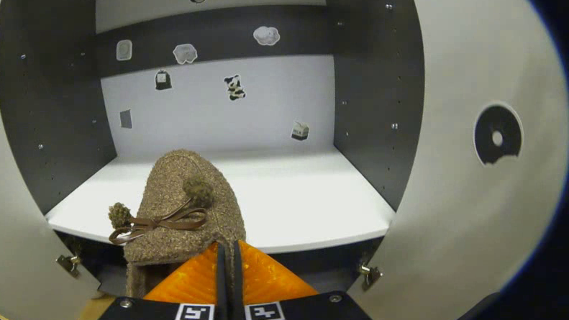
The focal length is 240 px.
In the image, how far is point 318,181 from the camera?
0.377 meters

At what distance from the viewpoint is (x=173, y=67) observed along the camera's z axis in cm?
38.7

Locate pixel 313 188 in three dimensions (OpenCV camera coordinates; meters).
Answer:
(0.046, 0.051, 0.356)

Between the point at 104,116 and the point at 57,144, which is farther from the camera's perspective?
the point at 104,116

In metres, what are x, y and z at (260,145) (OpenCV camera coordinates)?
(-0.054, -0.036, 0.506)

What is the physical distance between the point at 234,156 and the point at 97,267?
0.401 m

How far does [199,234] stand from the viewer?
5.33 inches

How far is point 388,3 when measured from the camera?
196 mm

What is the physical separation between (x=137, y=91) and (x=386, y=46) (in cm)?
47.6

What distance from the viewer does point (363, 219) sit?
0.914 feet

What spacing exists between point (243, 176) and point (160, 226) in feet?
0.837

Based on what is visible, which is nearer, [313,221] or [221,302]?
[221,302]

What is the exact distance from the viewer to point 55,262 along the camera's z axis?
0.183 m

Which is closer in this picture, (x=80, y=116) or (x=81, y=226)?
(x=81, y=226)

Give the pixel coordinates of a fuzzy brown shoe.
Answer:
[182,211]

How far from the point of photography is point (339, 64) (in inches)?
16.26

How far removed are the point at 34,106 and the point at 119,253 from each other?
1.245ft

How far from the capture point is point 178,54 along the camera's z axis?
0.376m
